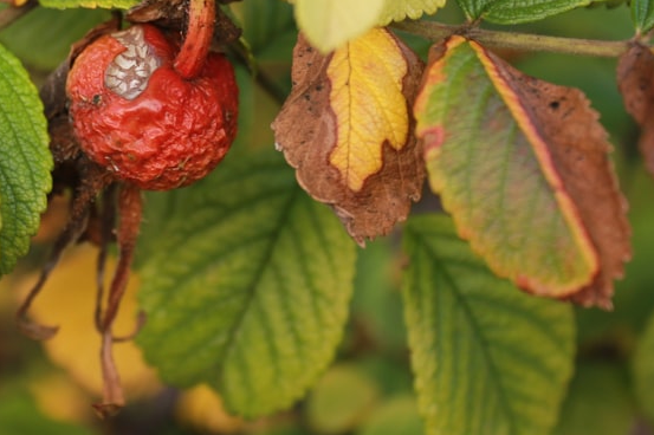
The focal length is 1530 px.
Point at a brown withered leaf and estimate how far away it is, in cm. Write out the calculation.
Location: (355, 130)
Endpoints: (345, 45), (367, 239)
Apparent size = sqrt((367 - 345)**2 + (239 - 45)**2) = 195 px
Real size ~ 2.6 cm
Distance from the camera = focal length * real size / apparent size = 1530 * 2.6 / 195 = 20.4 cm
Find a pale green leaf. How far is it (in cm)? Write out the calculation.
Location: (244, 284)
Endpoints: (241, 158), (248, 414)
Apparent size = sqrt((248 - 241)**2 + (414 - 158)**2) = 256 px
Real size ~ 4.2 cm
Distance from the camera = focal length * real size / apparent size = 1530 * 4.2 / 256 = 25.1 cm
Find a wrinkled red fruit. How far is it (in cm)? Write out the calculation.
Location: (151, 109)
Endpoints: (71, 66), (226, 149)
Apparent size = sqrt((226 - 71)**2 + (149 - 66)**2) = 176 px
Real size ~ 2.4 cm
Distance from the camera = focal length * real size / apparent size = 1530 * 2.4 / 176 = 20.9 cm
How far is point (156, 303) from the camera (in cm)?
25.4
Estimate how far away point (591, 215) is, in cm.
18.9
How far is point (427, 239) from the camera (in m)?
0.256
